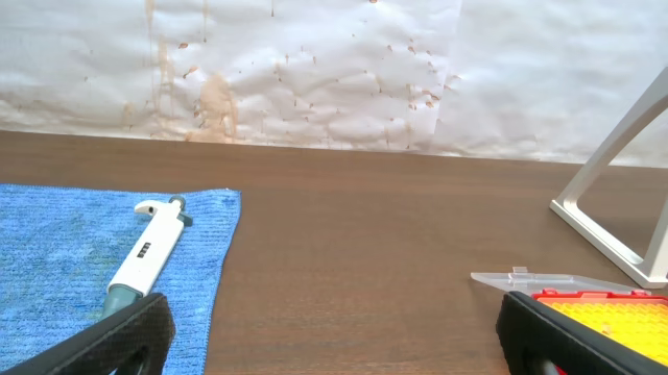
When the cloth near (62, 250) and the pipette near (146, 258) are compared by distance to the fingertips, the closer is the pipette.
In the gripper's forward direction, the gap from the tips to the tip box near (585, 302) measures 5.8 inches.
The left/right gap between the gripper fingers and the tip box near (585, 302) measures 8.0 inches right.
